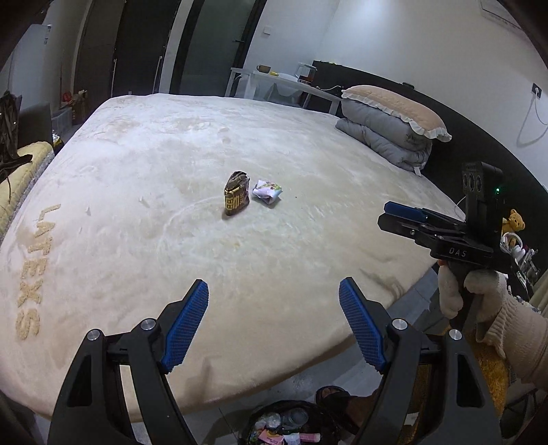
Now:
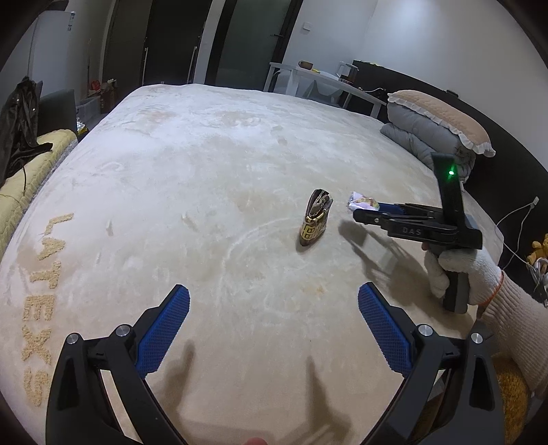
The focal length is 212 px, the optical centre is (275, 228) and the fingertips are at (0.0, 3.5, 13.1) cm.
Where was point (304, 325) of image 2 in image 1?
[219, 266]
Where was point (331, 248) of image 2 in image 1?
[251, 216]
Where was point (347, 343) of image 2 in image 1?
[256, 282]
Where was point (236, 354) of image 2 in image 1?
[166, 282]
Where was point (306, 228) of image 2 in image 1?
[226, 199]
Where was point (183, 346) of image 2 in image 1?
[132, 278]
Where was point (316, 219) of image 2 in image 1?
[232, 191]
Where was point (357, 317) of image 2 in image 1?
[267, 265]
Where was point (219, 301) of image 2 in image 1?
[159, 250]
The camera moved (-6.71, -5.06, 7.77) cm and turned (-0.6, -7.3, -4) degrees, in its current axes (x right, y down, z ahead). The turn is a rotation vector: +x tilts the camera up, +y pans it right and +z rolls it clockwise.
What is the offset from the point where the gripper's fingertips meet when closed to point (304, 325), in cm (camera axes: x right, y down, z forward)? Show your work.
Same point in image 1: (219, 266)
Lens distortion: too large to triangulate
Depth by eye ≈ 18.4 cm
Right of the camera ≈ 2.7 cm
Down from the camera ≈ 9.1 cm
From the fingertips = (right, down, depth) - fingertips = (2.7, 9.1, 18.4) - (0.0, 3.5, 13.1) = (2.7, 5.6, 5.3) cm
Is that point where the fingertips would close? no
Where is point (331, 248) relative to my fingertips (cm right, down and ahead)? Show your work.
Same point in image 1: (251, 216)
Lens distortion: small
With the camera's turn undone = (251, 216) rotated by (0.6, 7.3, 4) degrees = (279, 213)
Parallax in x = 279 - 331 = -52 px
Pixels from centre = 279 - 275 = 4 px
Depth = (focal length * move right - pixels from centre * move ahead) / parallax = (212 * (-6.71) - 4 * 7.77) / (-52) = (-1422.52 - 31.08) / (-52) = -1453.6 / (-52) = 28.0 cm
Right of the camera = (x - centre x) * depth / focal length = (331 - 275) * 28.0 / 212 = 7.4 cm
Down from the camera = (y - centre y) * depth / focal length = (248 - 228) * 28.0 / 212 = 2.6 cm
From the fingertips = (right, down, depth) - fingertips = (7.4, 2.6, 28.0) - (0.0, 3.5, 13.1) = (7.4, -0.9, 14.9) cm
Is that point where the fingertips would close? no
